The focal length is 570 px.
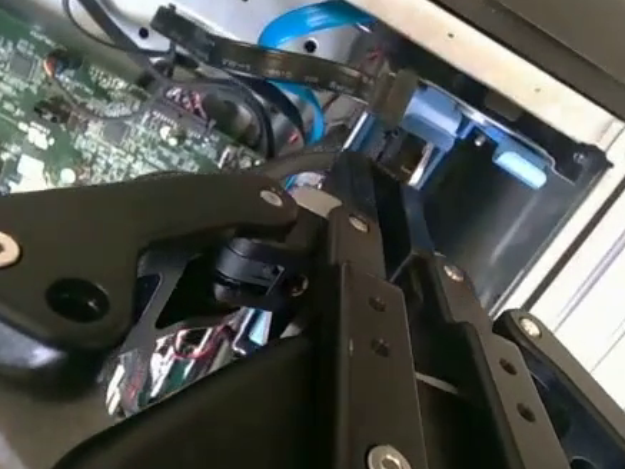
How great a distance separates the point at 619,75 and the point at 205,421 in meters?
0.137

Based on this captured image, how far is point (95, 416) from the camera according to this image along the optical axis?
70mm

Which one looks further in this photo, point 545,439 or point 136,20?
point 136,20

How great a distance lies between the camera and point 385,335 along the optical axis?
0.087m

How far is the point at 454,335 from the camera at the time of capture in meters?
0.102

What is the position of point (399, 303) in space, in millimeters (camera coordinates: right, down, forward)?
(15, 12, 97)

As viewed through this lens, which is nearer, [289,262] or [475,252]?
[289,262]

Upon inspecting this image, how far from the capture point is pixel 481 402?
86 millimetres

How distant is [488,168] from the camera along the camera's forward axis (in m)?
0.253

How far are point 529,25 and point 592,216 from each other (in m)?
0.059

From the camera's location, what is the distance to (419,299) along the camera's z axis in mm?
119

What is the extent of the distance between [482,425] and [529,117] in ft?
0.361

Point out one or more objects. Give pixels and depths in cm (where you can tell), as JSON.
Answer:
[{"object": "connector", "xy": [392, 92], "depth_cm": 14.0}, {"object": "light-blue wire", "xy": [311, 19]}]

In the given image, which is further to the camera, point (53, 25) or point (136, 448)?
point (53, 25)

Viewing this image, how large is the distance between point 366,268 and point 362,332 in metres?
0.025

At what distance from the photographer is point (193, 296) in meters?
0.106

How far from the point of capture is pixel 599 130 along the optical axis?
151 millimetres

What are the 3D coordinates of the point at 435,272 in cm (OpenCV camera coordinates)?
(2.7, 0.8, 12.3)
